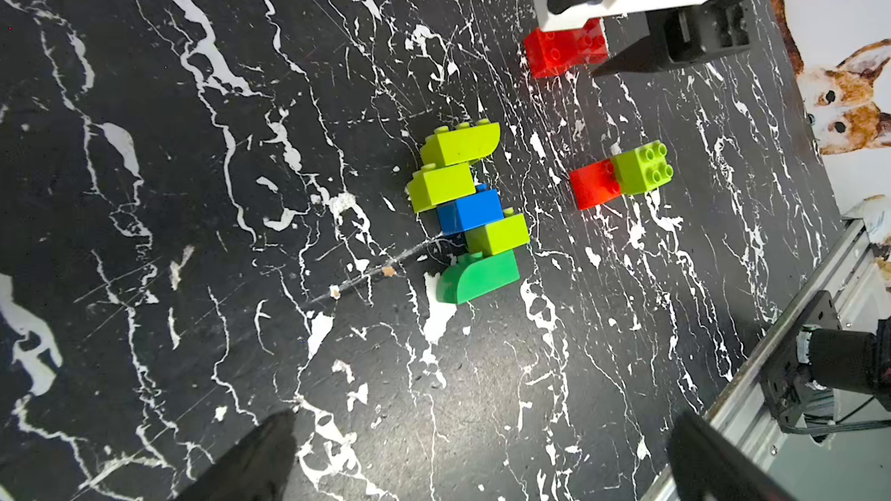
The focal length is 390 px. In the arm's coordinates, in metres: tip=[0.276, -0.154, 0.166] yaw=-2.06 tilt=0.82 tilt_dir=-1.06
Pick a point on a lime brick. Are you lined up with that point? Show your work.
Lime brick: at (642, 172)
Spot straight below the gripper: (354, 355)
Error right in the image ~ 0.185 m
Error up in the image ~ 0.113 m
Image right, in the arm's axes = (cos(yaw), sin(yaw)) = (cos(-2.06), sin(-2.06)) = (-0.470, -0.883)
Image up, in the arm's axes = (-sin(yaw), cos(yaw)) = (0.883, -0.470)
Move = error right * image right + error up * image up = 0.185 * (-0.470, -0.883) + 0.113 * (0.883, -0.470) = (0.013, -0.216) m
New position = tip + move = (0.276, -0.154) + (0.013, -0.216) = (0.289, -0.370) m
Length of the move = sqrt(0.013**2 + (-0.216)**2) = 0.216 m
Lined up (within 0.02 m)? 0.216 >= 0.02, so no
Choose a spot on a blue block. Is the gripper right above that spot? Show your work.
Blue block: at (472, 211)
Spot straight below the gripper: (354, 355)
Error right in the image ~ 0.059 m
Error up in the image ~ 0.079 m
Image right, in the arm's axes = (cos(yaw), sin(yaw)) = (cos(-2.06), sin(-2.06)) = (-0.470, -0.883)
Image up, in the arm's axes = (-sin(yaw), cos(yaw)) = (0.883, -0.470)
Move = error right * image right + error up * image up = 0.059 * (-0.470, -0.883) + 0.079 * (0.883, -0.470) = (0.042, -0.089) m
New position = tip + move = (0.276, -0.154) + (0.042, -0.089) = (0.318, -0.243) m
Length of the move = sqrt(0.042**2 + (-0.089)**2) = 0.098 m
Lined up (within 0.02 m)? 0.098 >= 0.02, so no
